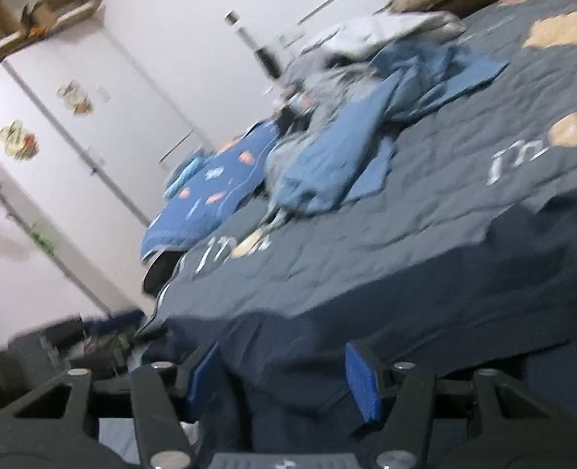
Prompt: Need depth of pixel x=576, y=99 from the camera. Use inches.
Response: Along the camera's viewing axis, pixel x=576, y=99 is 14.2 inches out.

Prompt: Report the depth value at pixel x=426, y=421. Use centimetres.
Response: The estimated depth of pixel x=426, y=421 from the camera is 6.9 centimetres.

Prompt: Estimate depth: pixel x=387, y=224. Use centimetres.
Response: From the viewpoint of this photo, pixel x=387, y=224 is 44.3 centimetres away.

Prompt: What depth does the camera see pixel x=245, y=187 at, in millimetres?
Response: From the lens, pixel x=245, y=187 is about 1078 millimetres away.

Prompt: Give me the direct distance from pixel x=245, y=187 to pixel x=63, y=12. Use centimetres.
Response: Straight-line distance, pixel x=245, y=187 to pixel x=63, y=12: 207.1 centimetres.

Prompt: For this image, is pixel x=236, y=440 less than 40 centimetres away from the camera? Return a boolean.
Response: True

